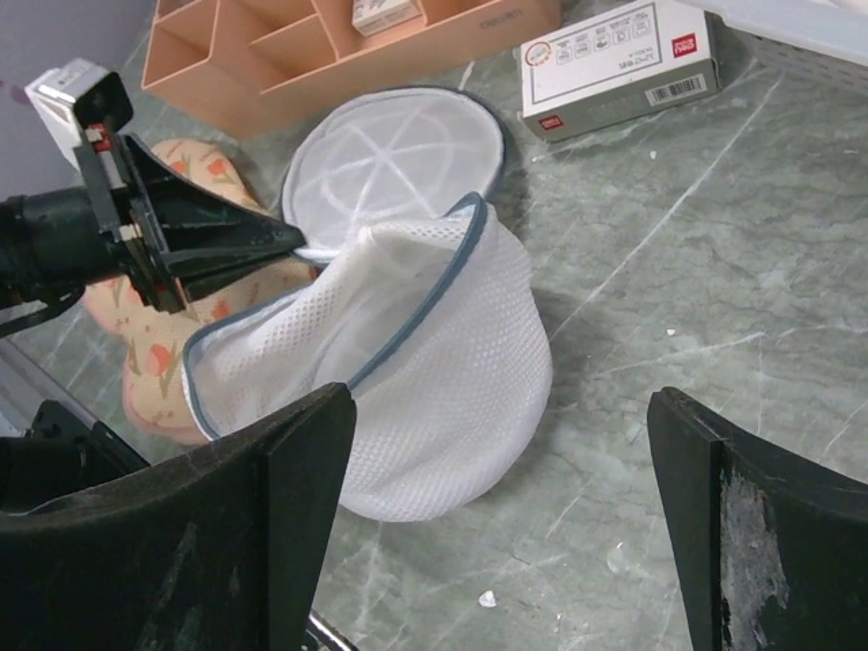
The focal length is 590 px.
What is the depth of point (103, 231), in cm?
31.0
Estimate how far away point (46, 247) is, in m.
0.32
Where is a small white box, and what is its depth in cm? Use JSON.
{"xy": [625, 64], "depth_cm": 32.9}
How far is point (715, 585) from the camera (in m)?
0.10
